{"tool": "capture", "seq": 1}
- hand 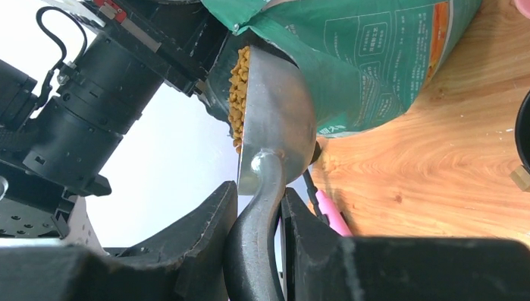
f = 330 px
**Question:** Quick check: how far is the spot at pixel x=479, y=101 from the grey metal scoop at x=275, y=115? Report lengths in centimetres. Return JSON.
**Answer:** {"estimate_cm": 36.1}

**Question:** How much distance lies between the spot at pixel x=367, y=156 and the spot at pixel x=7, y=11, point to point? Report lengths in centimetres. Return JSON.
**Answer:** {"estimate_cm": 77.3}

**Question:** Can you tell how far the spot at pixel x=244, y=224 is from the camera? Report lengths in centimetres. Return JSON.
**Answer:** {"estimate_cm": 10.9}

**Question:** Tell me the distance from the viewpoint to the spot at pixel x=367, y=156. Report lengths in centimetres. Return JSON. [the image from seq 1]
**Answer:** {"estimate_cm": 61.8}

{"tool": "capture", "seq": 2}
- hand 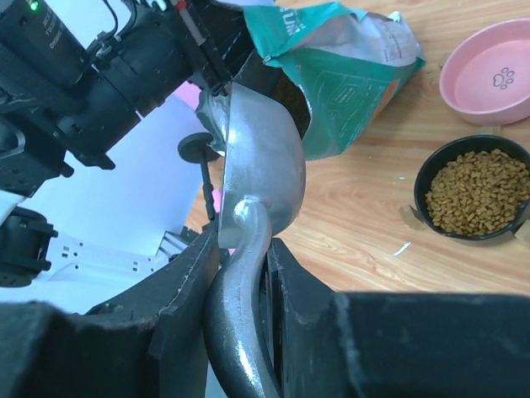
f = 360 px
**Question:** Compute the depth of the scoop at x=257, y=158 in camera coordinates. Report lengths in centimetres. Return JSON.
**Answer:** {"estimate_cm": 15.9}

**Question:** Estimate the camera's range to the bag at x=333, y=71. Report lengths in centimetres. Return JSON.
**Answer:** {"estimate_cm": 38.3}

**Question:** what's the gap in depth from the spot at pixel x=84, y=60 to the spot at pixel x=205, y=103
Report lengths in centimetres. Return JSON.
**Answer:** {"estimate_cm": 12.2}

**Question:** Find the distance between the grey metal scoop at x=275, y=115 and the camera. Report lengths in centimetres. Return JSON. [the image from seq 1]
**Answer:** {"estimate_cm": 16.0}

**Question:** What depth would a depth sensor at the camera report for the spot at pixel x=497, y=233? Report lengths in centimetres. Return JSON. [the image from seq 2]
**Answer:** {"estimate_cm": 37.5}

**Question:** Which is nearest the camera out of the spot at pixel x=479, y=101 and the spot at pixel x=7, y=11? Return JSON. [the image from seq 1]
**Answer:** {"estimate": "spot at pixel x=479, y=101"}

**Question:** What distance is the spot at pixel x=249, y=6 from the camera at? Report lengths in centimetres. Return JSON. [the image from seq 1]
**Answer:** {"estimate_cm": 26.2}

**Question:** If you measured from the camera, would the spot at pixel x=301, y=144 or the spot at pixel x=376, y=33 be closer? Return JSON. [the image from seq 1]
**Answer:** {"estimate": "spot at pixel x=301, y=144"}

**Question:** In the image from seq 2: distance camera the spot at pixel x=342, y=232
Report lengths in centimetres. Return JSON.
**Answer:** {"estimate_cm": 57.3}

